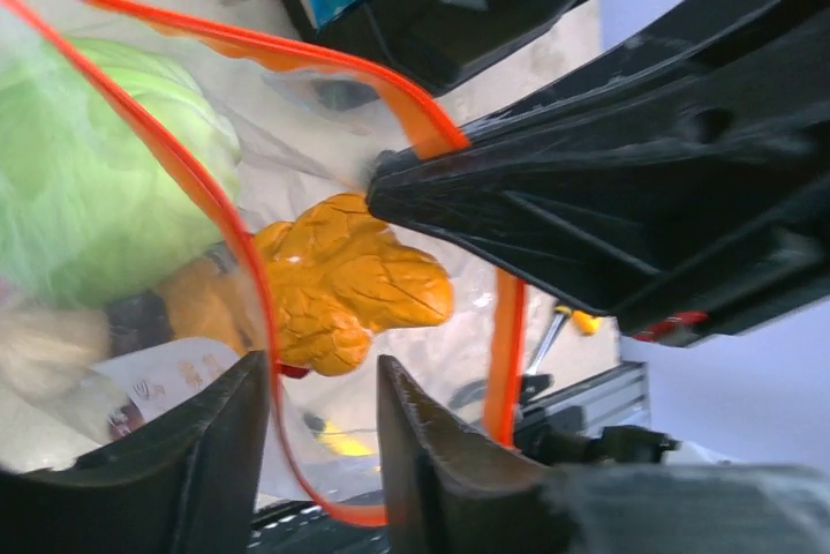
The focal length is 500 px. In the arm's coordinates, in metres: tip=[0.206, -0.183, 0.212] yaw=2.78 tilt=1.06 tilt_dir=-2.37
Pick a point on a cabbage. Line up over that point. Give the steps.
Cabbage: pixel (81, 224)
Spot straight below the gripper: (297, 357)
Gap right in the picture ≈ -0.058 m
Gap up in the picture ≈ 0.041 m
Picture right, in the arm's axes = (cos(yaw), sin(yaw)) = (cos(2.78), sin(2.78)) = (-0.935, 0.354)
Picture up, in the arm's axes = (-sin(yaw), cos(yaw)) = (-0.354, -0.935)
Move = gap right × picture right + gap up × picture up = -0.058 × (-0.935, 0.354) + 0.041 × (-0.354, -0.935) = (0.040, -0.059) m
Goal = tip + move = (0.206, -0.183) + (0.040, -0.059) = (0.246, -0.242) m
Length of the move = √(0.040² + (-0.059)²) = 0.071 m
Already lined up (within 0.02 m)? 0.071 ≥ 0.02, so no
